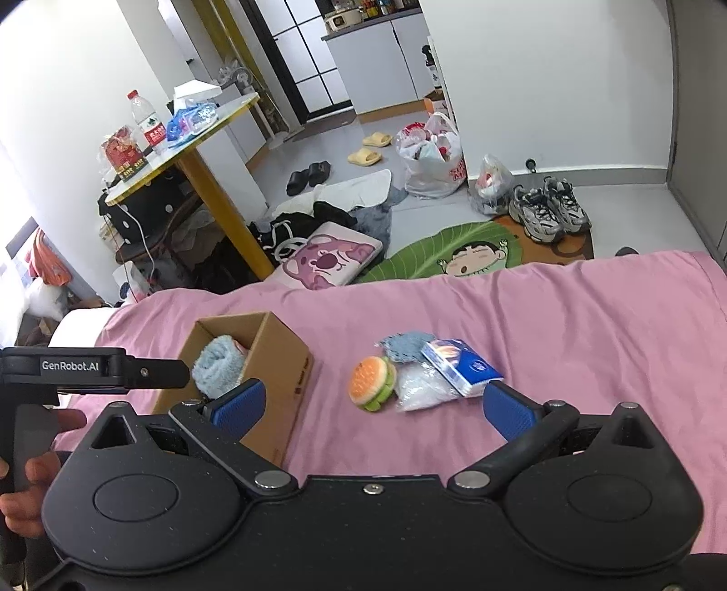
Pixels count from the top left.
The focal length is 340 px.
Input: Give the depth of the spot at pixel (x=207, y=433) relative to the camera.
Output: ~7.0 cm.
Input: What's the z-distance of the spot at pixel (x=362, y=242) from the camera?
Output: ~118.0 cm.
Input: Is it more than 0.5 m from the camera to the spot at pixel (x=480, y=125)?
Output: Yes.
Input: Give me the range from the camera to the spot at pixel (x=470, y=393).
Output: ~28.4 cm.
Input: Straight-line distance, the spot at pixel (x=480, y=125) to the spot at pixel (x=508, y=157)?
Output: ~16.4 cm.
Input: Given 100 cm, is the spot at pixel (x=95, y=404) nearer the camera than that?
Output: Yes.
